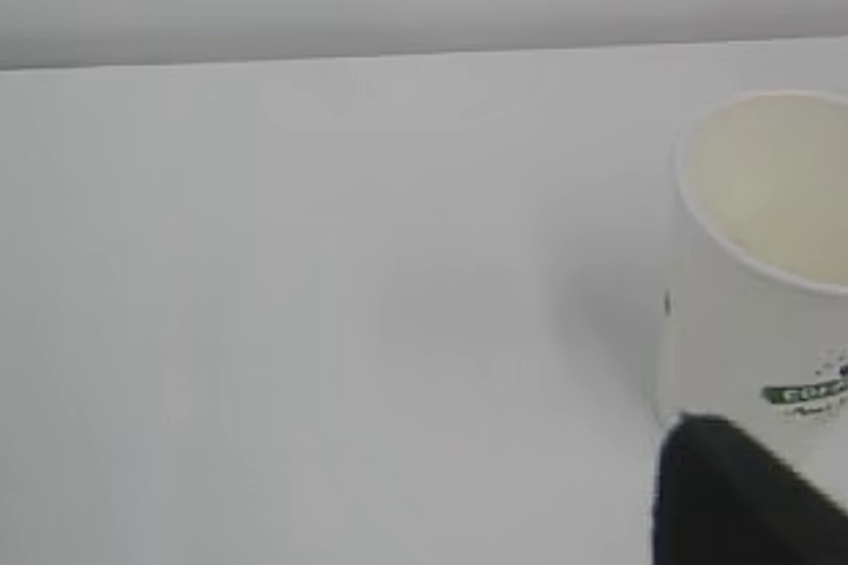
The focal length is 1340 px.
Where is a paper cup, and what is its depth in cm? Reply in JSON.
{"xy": [822, 211], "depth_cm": 46.0}
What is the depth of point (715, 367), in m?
0.432
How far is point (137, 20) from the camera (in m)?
0.653
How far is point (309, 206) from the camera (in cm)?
56.8
